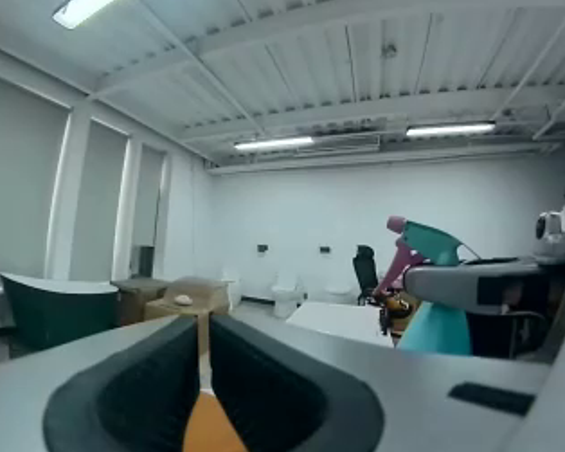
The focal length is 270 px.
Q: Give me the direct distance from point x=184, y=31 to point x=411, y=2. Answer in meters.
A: 1.79m
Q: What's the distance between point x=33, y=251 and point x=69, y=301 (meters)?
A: 0.83m
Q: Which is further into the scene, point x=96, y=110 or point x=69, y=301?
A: Point x=96, y=110
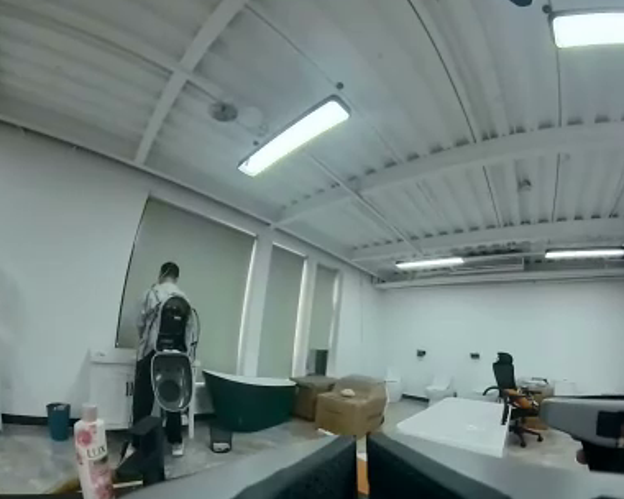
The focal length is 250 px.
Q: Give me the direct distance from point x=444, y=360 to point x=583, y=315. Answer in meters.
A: 2.63m
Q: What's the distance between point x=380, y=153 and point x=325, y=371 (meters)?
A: 3.65m
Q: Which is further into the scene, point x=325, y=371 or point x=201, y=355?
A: Point x=325, y=371
